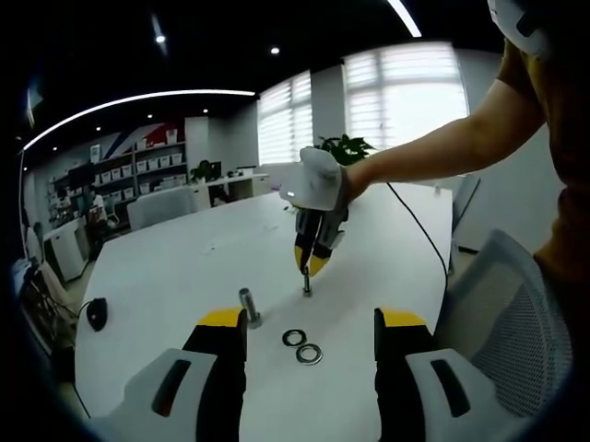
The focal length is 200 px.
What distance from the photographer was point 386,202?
106.0cm

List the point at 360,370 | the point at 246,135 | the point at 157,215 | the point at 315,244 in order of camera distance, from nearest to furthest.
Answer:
the point at 360,370, the point at 315,244, the point at 157,215, the point at 246,135

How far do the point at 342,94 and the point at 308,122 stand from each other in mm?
873

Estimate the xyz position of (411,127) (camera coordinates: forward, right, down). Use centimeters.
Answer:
(191.3, 131.5, -122.0)

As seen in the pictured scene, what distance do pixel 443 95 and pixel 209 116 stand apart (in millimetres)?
5447

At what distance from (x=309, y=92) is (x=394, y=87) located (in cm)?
157.1

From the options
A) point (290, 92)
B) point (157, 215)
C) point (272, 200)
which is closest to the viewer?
point (157, 215)

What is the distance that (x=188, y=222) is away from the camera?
832 mm

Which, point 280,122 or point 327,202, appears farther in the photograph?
point 280,122

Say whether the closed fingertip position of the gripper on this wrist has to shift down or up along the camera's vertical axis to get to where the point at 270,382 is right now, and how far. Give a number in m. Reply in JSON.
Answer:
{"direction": "down", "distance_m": 0.133}

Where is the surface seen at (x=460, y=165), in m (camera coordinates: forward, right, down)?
(0.216, 0.237, -0.093)

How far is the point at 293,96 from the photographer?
10.277 feet

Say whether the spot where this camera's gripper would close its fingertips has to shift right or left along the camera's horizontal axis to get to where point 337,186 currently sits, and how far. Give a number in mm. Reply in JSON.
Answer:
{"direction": "right", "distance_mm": 38}

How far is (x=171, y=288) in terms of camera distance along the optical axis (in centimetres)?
35.0

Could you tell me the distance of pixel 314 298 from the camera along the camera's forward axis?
1.112 ft

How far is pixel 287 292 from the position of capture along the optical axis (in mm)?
358

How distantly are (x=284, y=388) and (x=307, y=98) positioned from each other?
369.6 centimetres

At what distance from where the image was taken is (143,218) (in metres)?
0.810

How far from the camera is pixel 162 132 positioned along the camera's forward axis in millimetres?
3507

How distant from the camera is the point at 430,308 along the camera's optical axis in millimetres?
275

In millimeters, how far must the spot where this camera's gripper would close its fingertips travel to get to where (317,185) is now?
151

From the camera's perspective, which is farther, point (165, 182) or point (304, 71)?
point (165, 182)

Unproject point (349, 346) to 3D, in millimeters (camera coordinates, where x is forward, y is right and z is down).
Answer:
(232, 63, 169)

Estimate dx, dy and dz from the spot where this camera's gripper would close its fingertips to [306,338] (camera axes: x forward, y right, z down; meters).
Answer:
(0.135, -0.001, 0.105)

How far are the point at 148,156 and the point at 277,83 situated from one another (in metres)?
3.417

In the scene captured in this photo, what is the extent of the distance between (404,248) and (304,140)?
10.438 feet

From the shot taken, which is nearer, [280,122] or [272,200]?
[272,200]
